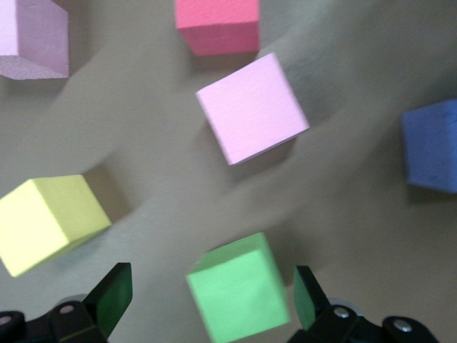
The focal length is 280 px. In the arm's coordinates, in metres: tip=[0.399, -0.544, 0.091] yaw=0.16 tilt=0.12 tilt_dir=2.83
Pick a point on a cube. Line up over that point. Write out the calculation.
Cube: at (235, 282)
Going straight down, the gripper lands at: (231, 235)
Offset right in the picture ≈ 0.009 m
Offset up in the picture ≈ -0.020 m
Picture right, in the arm's axes = (cos(yaw), sin(yaw)) = (cos(0.16), sin(0.16)) = (0.987, 0.159)
Picture up, in the arm's axes = (-sin(yaw), cos(yaw)) = (-0.159, 0.987)
Move = offset right × picture right + offset up × picture up = 0.009 × (0.987, 0.159) + (-0.020) × (-0.159, 0.987) = (0.012, -0.018) m
New position = tip + move = (0.399, -0.544) + (0.012, -0.018) = (0.411, -0.562) m
Distance to move = √(0.012² + (-0.018)²) = 0.022 m
Already lined up (within 0.02 m)? 0.022 ≥ 0.02, so no
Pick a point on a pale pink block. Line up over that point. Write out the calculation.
Pale pink block: at (254, 113)
Going straight down, the gripper lands at: (231, 235)
Offset right in the picture ≈ 0.026 m
Offset up in the picture ≈ 0.103 m
Picture right, in the arm's axes = (cos(yaw), sin(yaw)) = (cos(0.16), sin(0.16)) = (0.987, 0.159)
Picture up, in the arm's axes = (-sin(yaw), cos(yaw)) = (-0.159, 0.987)
Move = offset right × picture right + offset up × picture up = 0.026 × (0.987, 0.159) + 0.103 × (-0.159, 0.987) = (0.009, 0.106) m
New position = tip + move = (0.399, -0.544) + (0.009, 0.106) = (0.408, -0.438) m
Distance to move = √(0.009² + 0.106²) = 0.106 m
Already lined up (within 0.02 m)? 0.106 ≥ 0.02, so no
